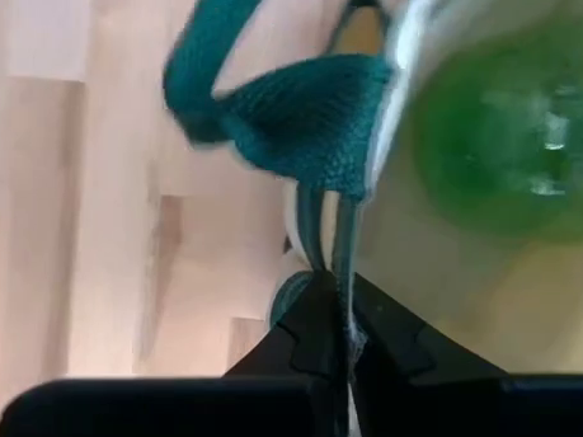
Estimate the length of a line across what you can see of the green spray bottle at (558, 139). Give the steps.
True size ~ 12.0 cm
Opposite edges: (558, 19), (558, 238)
Size in the image = 238 - 19 = 219 px
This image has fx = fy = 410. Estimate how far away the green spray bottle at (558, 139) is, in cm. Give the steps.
Depth = focal length * true size / size in the image = 410 * 12.0 / 219 = 22.5 cm
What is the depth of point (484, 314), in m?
0.235
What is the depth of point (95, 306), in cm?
22.9
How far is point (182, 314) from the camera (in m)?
0.229
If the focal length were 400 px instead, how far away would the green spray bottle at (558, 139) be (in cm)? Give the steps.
Depth = focal length * true size / size in the image = 400 * 12.0 / 219 = 21.9 cm
